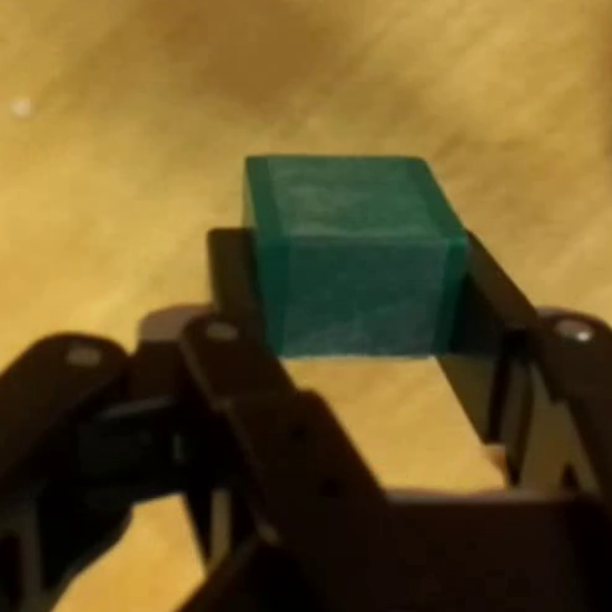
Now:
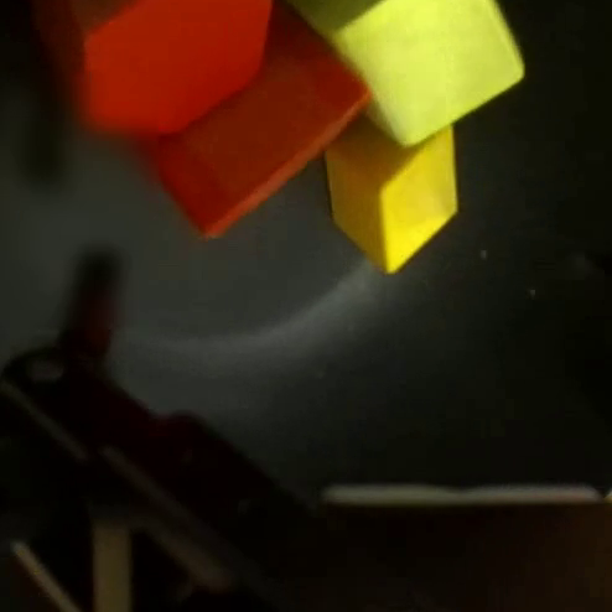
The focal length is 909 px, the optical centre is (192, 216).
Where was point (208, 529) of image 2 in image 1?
on the gripper
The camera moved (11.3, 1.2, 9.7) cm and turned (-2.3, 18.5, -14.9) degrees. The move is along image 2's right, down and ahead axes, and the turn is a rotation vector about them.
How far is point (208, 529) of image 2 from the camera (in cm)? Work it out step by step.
Match in image 1: it moves with the camera, so can't triangulate
Depth ≈ 8.2 cm
